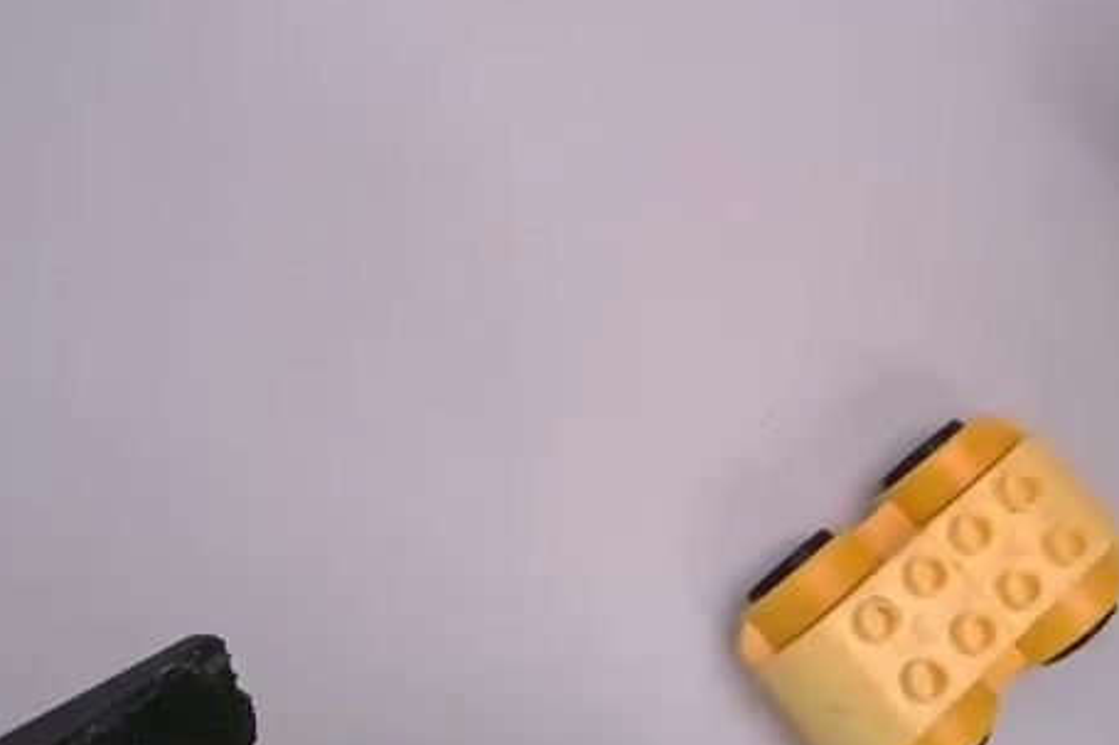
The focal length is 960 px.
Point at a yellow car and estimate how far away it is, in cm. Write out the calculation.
Pixel: (940, 598)
Opposite edges: (796, 731), (1081, 486)
Span in pixels = √((1081 - 796)² + (731 - 486)²) = 376 px
Actual span ≈ 8.9 cm
Depth = focal length · actual span / span in pixels = 960 · 8.9 / 376 = 22.7 cm
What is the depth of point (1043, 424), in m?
0.28
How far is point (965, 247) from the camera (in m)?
0.30
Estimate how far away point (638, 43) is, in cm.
30.8
